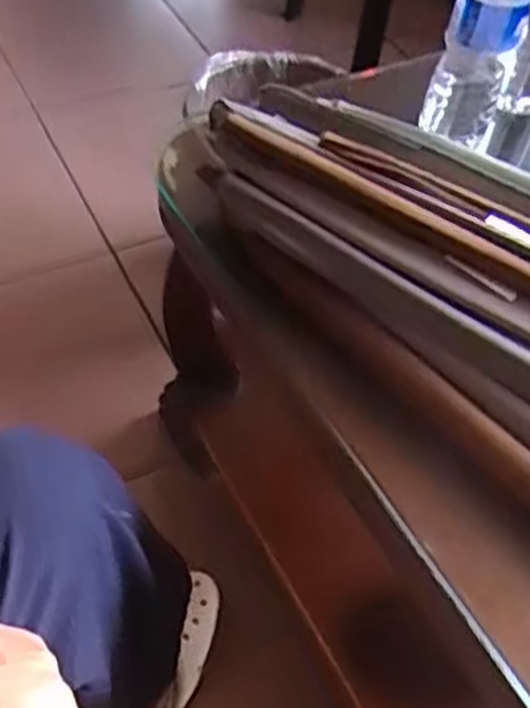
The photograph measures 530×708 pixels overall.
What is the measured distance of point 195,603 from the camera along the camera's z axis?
891mm

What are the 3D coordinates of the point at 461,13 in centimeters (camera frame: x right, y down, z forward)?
(17.1, -29.5, 70.1)

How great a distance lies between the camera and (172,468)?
105.5 cm

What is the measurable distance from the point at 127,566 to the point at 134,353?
83.9 cm

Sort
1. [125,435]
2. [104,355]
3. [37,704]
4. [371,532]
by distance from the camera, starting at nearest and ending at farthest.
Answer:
[37,704]
[371,532]
[125,435]
[104,355]

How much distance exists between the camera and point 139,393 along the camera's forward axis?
1.441 m

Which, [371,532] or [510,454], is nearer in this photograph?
[510,454]

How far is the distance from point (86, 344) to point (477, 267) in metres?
0.879

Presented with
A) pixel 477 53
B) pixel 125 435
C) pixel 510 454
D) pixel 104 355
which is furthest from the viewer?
pixel 104 355

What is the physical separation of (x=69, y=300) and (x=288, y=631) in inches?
25.09

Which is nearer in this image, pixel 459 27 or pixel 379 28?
pixel 459 27

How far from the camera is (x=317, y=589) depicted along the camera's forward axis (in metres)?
0.930

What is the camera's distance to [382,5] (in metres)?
1.473

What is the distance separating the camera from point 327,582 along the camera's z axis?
36.47 inches

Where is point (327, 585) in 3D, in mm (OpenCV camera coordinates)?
(69, 257, 926)

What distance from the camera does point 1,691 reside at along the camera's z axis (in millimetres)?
334

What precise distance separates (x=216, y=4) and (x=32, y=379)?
1701 millimetres

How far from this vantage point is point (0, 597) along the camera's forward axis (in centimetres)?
45.5

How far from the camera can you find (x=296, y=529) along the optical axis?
3.138 feet

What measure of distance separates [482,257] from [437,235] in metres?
0.036

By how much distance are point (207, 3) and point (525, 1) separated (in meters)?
2.202

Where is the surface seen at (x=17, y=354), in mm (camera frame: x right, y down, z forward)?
(-425, 1, 1374)
